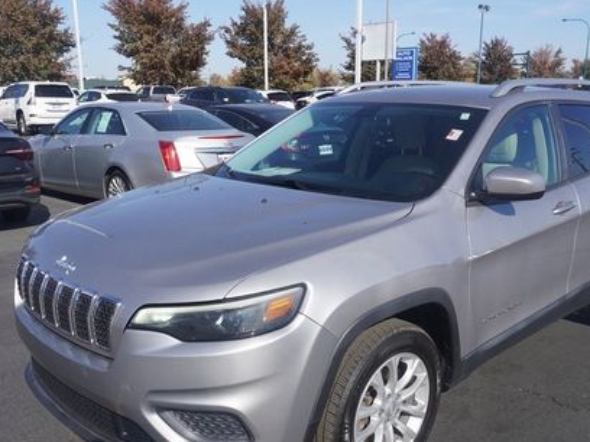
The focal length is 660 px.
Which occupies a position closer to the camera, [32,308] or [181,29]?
[32,308]

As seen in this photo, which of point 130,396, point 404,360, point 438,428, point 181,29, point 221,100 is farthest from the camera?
point 181,29

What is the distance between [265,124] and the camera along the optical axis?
12674 mm

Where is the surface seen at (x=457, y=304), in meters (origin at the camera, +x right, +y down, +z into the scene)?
(0.76, 0.39, 3.05)

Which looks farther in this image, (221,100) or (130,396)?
(221,100)

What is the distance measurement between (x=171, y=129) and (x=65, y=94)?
17145mm

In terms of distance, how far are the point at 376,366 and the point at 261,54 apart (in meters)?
40.9

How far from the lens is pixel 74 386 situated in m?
2.66

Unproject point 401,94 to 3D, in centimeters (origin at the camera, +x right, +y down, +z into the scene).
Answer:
(66, -78, 413)

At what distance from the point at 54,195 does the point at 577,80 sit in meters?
8.56

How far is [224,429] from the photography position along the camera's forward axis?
2.41 m

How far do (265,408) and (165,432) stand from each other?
0.39m

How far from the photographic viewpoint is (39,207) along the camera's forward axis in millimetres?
9808

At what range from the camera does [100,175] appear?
8.97 m

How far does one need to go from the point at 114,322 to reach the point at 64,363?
0.40 metres

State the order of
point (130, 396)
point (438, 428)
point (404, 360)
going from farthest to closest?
1. point (438, 428)
2. point (404, 360)
3. point (130, 396)

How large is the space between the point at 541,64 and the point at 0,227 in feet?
210

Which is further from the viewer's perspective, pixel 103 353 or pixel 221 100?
pixel 221 100

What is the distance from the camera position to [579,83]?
472 cm

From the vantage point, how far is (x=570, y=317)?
16.9 ft

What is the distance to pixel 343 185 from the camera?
3.48m

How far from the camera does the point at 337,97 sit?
4499mm

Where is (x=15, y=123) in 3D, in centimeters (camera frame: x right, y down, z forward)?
(-1029, -356, 2478)
